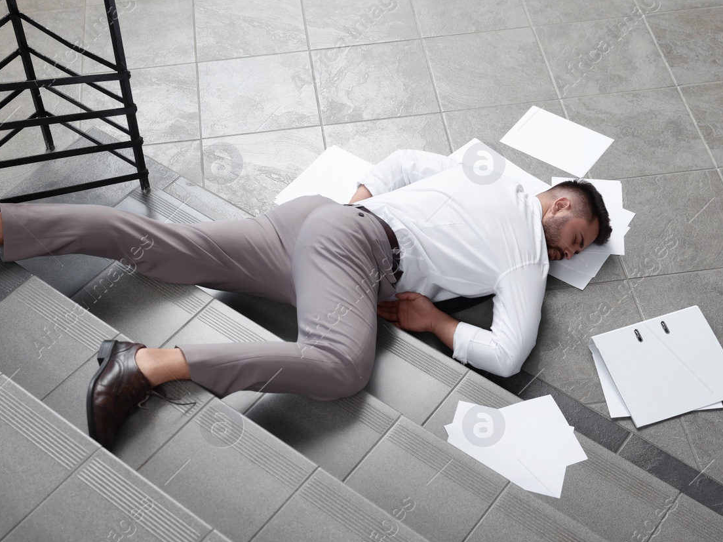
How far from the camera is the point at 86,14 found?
3.56 meters

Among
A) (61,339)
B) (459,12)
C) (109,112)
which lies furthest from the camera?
(459,12)

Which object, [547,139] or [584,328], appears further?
[547,139]

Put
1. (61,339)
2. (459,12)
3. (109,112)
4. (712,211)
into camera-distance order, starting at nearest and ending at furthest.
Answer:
(61,339), (109,112), (712,211), (459,12)

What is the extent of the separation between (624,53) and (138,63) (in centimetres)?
212

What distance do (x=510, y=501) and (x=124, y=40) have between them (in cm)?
256

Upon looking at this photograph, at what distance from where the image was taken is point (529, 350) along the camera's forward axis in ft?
8.01

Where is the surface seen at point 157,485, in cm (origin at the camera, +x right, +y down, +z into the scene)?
(-48, 51, 184)

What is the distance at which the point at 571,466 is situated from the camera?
7.60 ft

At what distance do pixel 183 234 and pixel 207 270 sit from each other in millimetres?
128

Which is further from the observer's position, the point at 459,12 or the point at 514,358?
the point at 459,12

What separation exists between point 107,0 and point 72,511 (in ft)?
4.89

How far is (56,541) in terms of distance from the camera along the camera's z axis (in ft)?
5.38

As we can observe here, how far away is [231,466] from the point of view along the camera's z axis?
1.90 m

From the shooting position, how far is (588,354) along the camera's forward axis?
8.70 ft

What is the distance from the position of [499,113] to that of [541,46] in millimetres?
477

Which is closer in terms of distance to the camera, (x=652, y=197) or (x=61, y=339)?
(x=61, y=339)

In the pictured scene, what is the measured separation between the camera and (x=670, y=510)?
223 centimetres

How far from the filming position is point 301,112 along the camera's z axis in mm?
3263

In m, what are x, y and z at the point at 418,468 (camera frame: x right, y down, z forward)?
(0.15, 0.52, 2.08)

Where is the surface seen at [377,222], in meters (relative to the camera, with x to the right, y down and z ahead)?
(0.05, -0.15, 2.42)

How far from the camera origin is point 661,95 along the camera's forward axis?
11.1ft

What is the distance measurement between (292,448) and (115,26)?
4.36ft
